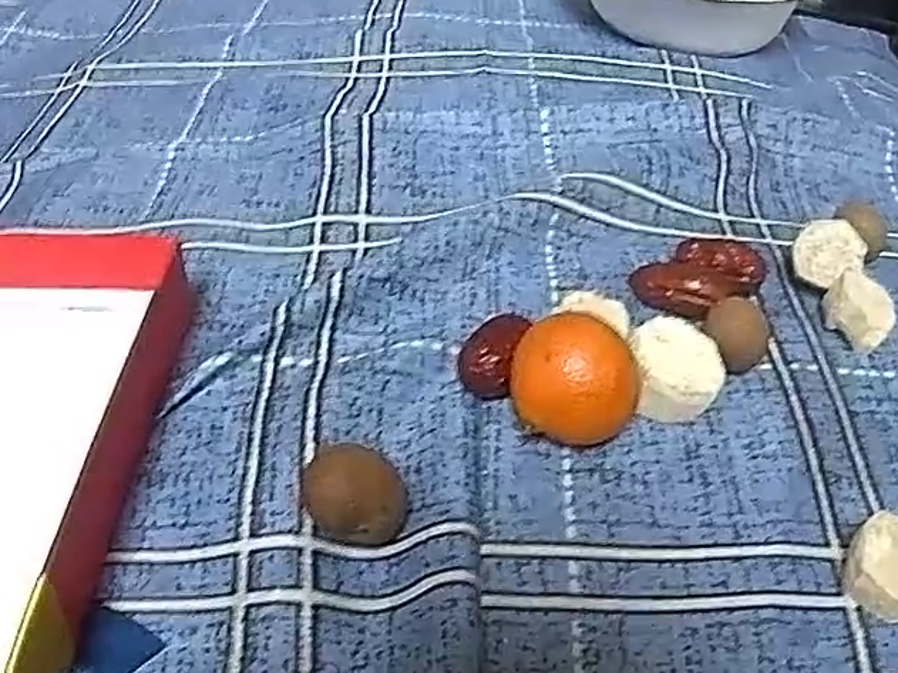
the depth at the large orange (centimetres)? 21.5 cm
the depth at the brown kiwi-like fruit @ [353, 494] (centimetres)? 19.7 cm
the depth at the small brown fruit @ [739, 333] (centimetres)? 24.4 cm
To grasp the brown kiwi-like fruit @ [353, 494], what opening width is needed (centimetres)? 2.5 cm
